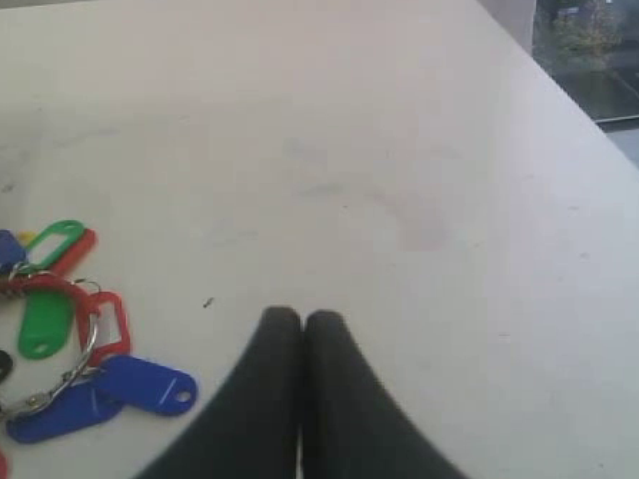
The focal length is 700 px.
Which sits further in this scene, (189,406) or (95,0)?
(95,0)

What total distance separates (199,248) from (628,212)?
23.9cm

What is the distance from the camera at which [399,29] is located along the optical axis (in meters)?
0.61

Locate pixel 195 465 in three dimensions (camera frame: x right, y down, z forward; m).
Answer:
(-0.013, 0.023, 0.074)

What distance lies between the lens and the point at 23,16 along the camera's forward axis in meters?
0.68

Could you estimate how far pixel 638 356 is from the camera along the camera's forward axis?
0.32m

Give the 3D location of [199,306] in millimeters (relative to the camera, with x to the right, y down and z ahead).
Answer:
(-61, 34, 358)

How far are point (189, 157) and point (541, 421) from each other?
274 millimetres

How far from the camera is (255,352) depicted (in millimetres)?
101

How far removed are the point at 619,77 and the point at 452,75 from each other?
1428 mm

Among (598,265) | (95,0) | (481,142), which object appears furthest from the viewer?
(95,0)

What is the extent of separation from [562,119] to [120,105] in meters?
0.32

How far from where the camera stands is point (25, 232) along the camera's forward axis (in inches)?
16.16

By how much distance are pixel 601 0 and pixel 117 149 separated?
6.384 feet

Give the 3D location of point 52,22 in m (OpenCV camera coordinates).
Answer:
(-0.259, -0.210, 0.665)

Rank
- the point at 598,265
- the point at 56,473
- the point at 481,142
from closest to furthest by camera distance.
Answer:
the point at 56,473, the point at 598,265, the point at 481,142

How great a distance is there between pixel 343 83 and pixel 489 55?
0.405 feet

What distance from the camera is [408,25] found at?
0.62m

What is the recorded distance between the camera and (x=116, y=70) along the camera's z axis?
0.57m

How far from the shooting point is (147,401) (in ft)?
1.02

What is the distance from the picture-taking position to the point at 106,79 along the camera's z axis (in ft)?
1.84
